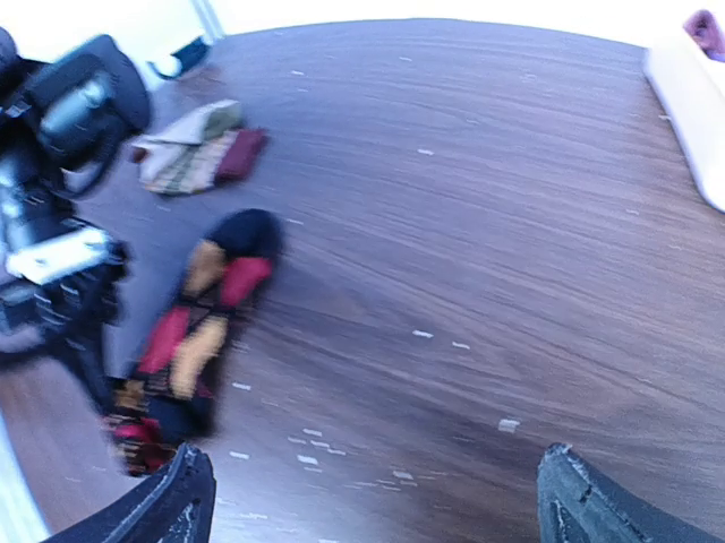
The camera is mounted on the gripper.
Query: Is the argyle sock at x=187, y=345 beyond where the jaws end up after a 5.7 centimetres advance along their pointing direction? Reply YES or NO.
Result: YES
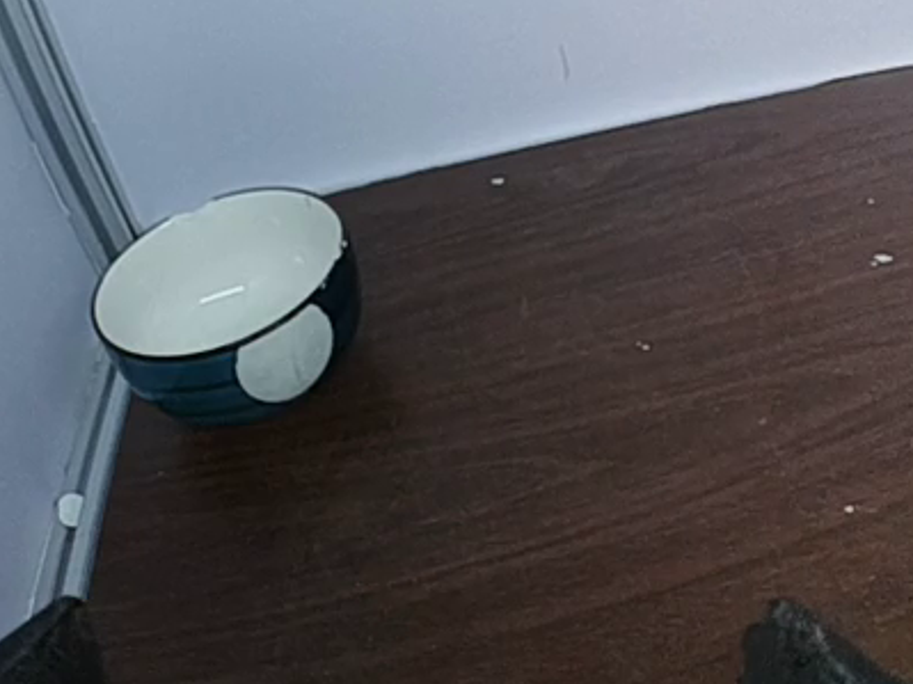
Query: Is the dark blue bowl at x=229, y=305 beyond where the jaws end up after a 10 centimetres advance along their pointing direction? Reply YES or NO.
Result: YES
